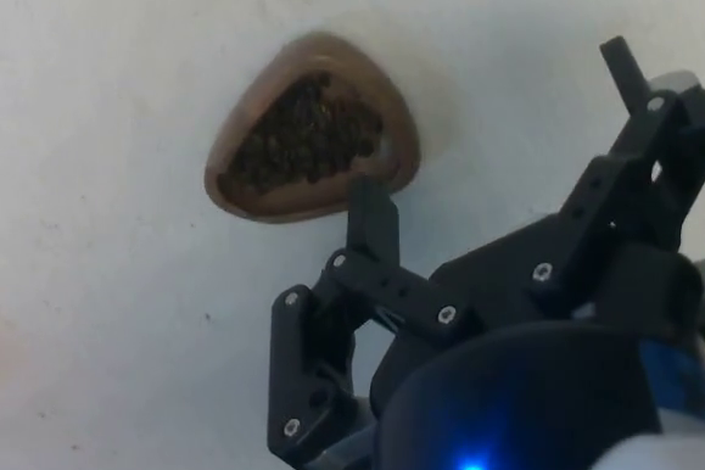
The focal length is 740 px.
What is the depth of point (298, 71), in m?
0.287
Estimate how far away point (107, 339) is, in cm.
39.7
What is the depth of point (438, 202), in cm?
35.2
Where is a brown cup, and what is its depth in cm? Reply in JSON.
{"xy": [318, 52], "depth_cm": 28.5}
